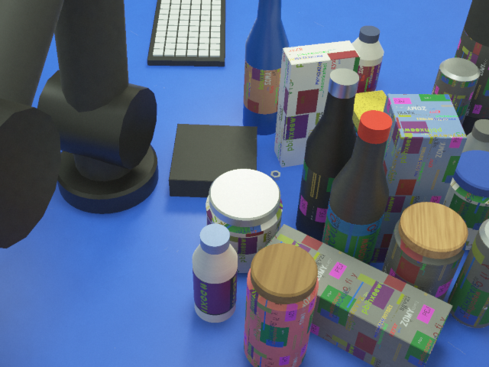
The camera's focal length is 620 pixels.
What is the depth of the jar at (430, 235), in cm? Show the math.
Real size ≈ 9.0 cm
Endpoints: (410, 284), (444, 206)
Apparent size = √((444 - 410)² + (284 - 206)²) = 85 px
Distance = focal length × real size / apparent size = 620 × 9.0 / 85 = 65.6 cm
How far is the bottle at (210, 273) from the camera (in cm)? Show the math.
Real size ≈ 4.6 cm
Endpoints: (192, 273), (237, 273)
Apparent size = 237 - 192 = 45 px
Distance = focal length × real size / apparent size = 620 × 4.6 / 45 = 63.4 cm
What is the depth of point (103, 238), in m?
0.776
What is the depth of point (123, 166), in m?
0.748
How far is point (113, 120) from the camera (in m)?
0.717
